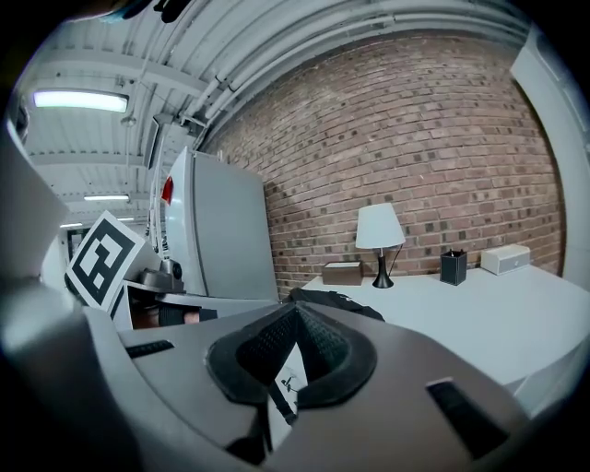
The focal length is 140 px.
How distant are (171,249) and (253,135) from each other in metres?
1.161

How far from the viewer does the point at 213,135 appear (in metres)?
1.565

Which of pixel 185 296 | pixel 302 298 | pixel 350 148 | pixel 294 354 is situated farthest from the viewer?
pixel 350 148

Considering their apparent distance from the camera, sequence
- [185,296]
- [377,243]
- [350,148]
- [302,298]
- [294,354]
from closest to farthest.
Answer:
[185,296] < [294,354] < [302,298] < [377,243] < [350,148]

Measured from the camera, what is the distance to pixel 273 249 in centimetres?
107.0

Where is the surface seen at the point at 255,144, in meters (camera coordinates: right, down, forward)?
(-0.363, -0.810, 1.098)

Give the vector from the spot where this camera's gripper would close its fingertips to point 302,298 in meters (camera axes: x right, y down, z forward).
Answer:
(0.029, 0.158, 0.328)

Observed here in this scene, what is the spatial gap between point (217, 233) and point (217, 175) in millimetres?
318

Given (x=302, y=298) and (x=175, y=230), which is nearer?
(x=302, y=298)

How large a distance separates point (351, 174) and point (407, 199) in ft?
1.054

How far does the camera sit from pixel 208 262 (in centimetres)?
59.3

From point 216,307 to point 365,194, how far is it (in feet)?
2.578

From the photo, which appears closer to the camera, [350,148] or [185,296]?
[185,296]

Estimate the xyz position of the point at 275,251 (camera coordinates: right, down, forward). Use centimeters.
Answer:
(-16.2, 13.0, 105.8)

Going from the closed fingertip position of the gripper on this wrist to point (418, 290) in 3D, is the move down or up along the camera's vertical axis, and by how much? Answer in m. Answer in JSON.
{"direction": "down", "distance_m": 0.178}

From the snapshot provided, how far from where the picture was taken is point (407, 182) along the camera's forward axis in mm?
566

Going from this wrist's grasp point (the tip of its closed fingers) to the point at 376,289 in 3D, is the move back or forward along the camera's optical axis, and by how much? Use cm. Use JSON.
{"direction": "forward", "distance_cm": 44.2}

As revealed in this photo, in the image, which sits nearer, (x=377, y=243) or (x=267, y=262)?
(x=377, y=243)

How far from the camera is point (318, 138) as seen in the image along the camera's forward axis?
794 millimetres

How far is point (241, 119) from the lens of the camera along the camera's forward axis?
3.952 feet

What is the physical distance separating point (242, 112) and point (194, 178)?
1268 mm

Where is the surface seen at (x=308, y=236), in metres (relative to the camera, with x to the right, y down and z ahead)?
(0.079, 0.014, 0.896)

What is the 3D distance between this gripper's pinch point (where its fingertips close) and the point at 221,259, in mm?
665

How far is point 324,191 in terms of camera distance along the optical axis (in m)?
0.812

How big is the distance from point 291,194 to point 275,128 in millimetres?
604

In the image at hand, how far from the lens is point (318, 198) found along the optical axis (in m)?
0.836

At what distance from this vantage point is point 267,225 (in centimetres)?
108.1
